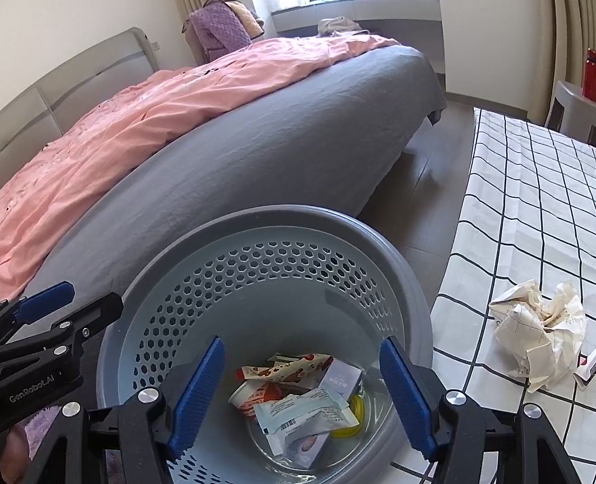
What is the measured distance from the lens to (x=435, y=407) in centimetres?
6.6

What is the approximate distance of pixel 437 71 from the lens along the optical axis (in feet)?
5.711

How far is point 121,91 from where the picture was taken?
1.568 meters

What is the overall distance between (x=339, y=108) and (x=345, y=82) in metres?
0.105

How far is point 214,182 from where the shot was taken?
35.3 cm

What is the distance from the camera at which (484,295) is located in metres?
0.175

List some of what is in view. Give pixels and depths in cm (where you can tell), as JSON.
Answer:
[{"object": "basket", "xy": [414, 291], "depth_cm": 17.0}, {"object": "table", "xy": [580, 217]}]

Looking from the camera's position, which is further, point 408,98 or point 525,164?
point 408,98

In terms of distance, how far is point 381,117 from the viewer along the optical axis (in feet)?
2.034

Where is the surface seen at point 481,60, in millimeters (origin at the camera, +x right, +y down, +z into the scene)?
(1120, -1172, 1225)

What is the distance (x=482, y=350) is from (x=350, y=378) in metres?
0.220

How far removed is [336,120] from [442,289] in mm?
404

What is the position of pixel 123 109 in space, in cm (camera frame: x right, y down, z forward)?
(-90.4, -71.2, 116.5)

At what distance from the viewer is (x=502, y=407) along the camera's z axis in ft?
0.390

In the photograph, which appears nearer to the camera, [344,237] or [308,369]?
[344,237]

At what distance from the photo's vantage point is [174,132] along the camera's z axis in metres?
0.435

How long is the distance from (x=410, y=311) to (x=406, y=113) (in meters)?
0.766

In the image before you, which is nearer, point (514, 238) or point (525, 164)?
point (514, 238)
